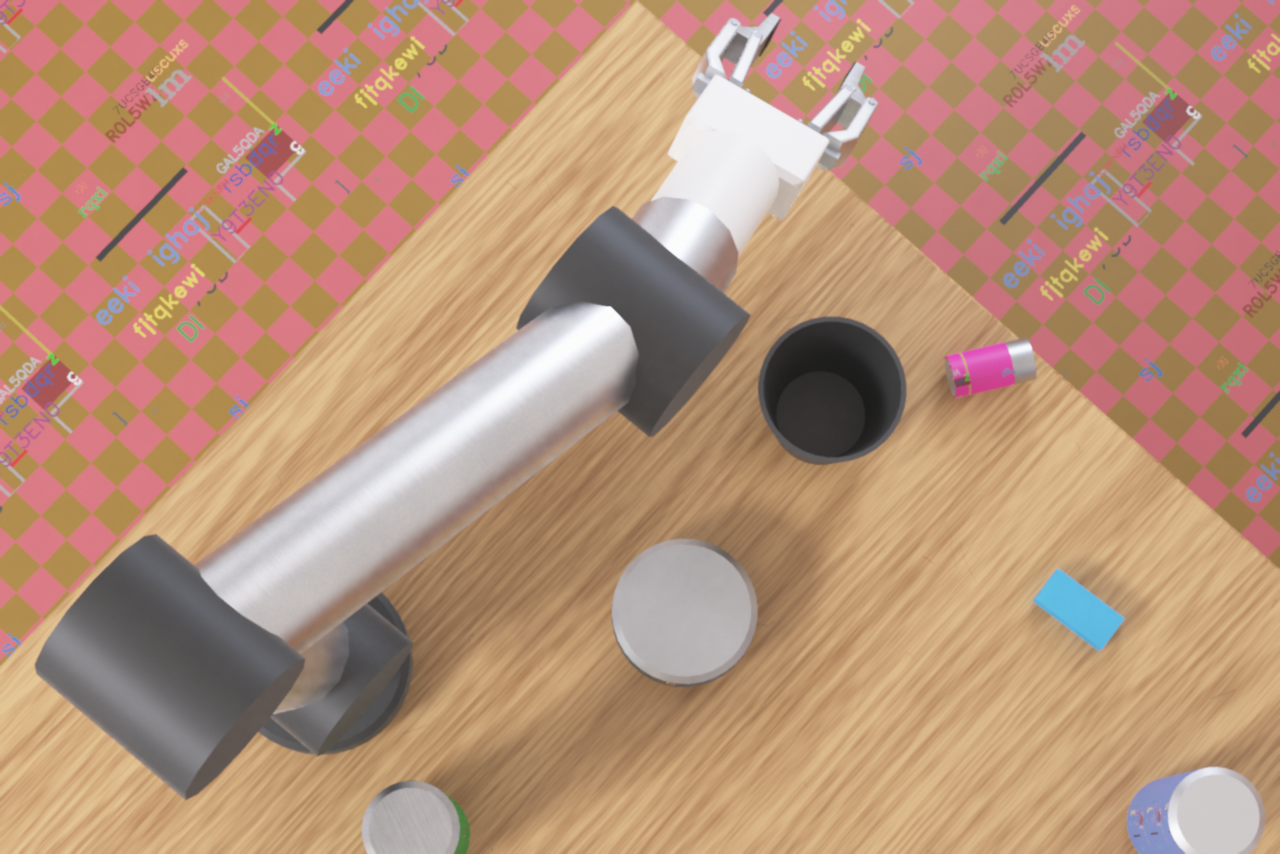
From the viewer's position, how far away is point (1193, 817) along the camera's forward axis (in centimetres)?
157.8

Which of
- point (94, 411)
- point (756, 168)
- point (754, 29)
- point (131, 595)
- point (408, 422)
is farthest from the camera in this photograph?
point (94, 411)

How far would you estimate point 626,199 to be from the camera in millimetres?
1767

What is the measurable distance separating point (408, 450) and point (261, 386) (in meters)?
1.010

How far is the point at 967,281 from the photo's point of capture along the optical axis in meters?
2.384

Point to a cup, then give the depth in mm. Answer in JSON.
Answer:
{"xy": [831, 390], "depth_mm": 1746}

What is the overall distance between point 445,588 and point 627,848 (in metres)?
0.187

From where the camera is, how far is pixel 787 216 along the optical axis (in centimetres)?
176.7

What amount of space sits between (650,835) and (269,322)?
2.630ft

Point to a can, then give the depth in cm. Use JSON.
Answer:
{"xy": [684, 612], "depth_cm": 169.2}

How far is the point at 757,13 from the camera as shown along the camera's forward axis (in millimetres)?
2419

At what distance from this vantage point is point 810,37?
2.416 meters

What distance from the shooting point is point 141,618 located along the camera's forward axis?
4.171 ft

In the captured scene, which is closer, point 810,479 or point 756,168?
point 756,168

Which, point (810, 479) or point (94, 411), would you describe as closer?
point (810, 479)

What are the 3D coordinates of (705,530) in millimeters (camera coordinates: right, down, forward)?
(39, 62, 1735)

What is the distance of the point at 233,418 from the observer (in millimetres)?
2357

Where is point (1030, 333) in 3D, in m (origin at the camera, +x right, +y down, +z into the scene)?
(0.319, -0.076, 2.377)

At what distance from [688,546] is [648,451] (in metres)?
0.074
